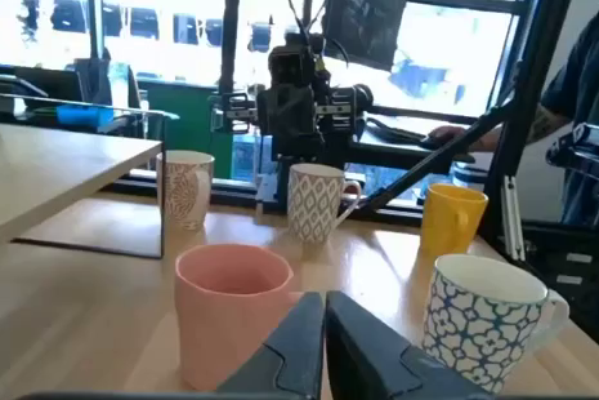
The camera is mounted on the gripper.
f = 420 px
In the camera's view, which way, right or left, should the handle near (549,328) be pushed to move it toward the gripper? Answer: Left.
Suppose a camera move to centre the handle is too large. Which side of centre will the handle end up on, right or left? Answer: Left.
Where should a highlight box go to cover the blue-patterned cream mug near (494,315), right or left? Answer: Right.
